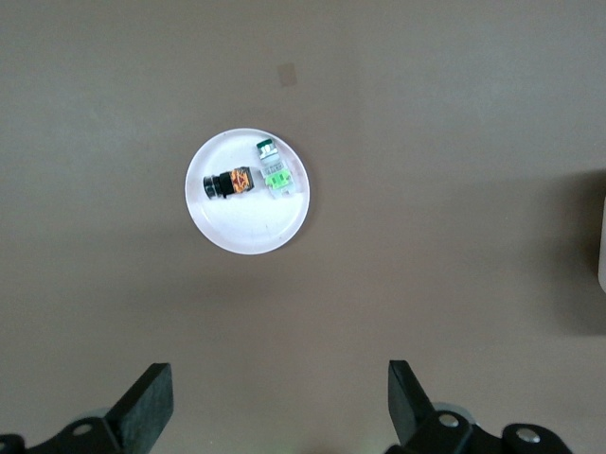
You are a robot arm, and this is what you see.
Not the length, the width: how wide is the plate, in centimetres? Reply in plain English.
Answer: About 18.5 centimetres across.
